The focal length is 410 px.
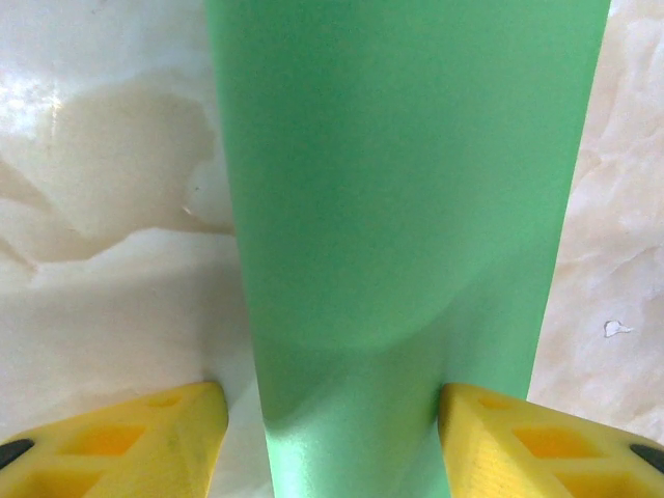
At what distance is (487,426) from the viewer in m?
0.070

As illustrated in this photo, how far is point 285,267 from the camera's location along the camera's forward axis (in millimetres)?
76

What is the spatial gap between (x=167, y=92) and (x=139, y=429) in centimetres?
5.7

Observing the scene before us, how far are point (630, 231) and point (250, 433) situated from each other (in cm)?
12.4

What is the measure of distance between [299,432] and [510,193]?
0.073 m

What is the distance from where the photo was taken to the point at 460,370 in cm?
10.4

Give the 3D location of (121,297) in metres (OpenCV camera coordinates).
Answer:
(-0.038, 0.008, 0.075)

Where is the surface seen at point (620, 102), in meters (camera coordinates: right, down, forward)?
(0.073, -0.037, 0.100)

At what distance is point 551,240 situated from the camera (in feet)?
0.349

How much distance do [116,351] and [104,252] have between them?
2.1 centimetres

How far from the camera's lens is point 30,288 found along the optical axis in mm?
69

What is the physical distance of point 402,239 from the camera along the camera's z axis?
0.261 ft

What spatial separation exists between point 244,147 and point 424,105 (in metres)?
0.032

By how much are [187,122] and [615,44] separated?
0.316ft

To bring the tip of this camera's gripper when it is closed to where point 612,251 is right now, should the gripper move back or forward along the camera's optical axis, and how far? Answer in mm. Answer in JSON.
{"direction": "forward", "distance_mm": 29}

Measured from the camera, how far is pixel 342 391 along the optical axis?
0.089 m

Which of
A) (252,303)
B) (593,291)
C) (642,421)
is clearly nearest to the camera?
(252,303)

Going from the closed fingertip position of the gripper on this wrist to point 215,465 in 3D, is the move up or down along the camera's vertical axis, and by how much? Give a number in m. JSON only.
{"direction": "down", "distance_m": 0.018}

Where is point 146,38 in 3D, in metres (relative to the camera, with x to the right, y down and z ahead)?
(-0.027, -0.032, 0.061)

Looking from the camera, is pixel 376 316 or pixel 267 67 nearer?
pixel 267 67

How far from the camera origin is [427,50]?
0.222ft

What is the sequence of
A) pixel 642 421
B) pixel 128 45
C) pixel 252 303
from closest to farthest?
1. pixel 128 45
2. pixel 252 303
3. pixel 642 421

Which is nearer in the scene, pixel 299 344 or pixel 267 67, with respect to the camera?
pixel 267 67

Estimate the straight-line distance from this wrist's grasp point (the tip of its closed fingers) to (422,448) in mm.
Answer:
32

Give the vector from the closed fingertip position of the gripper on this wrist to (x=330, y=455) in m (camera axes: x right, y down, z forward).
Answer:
(0.000, 0.014, 0.003)

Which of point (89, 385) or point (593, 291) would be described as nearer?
point (89, 385)

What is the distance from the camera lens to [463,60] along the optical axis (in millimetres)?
71
